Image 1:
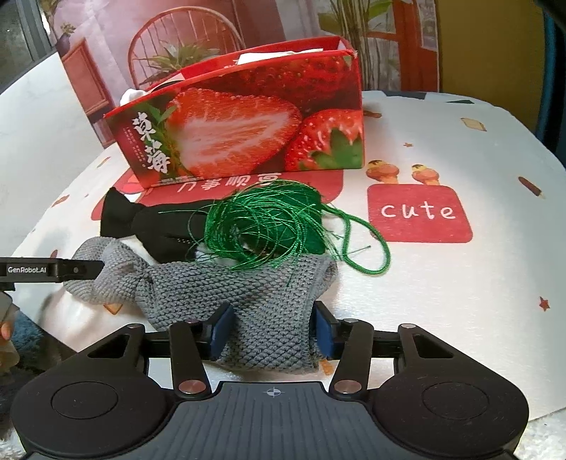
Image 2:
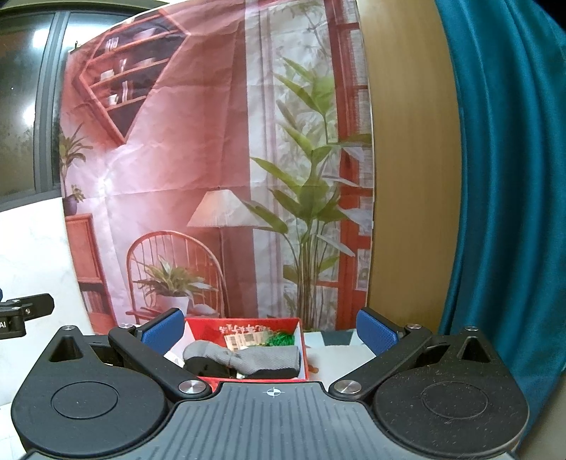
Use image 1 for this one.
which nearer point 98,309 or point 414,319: point 414,319
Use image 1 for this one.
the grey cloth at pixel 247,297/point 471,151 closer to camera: grey cloth at pixel 247,297
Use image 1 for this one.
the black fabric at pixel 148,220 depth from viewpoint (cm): 26
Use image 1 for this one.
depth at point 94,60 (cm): 61
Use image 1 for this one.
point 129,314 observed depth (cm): 20
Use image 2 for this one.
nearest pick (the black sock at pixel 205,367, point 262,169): black sock at pixel 205,367
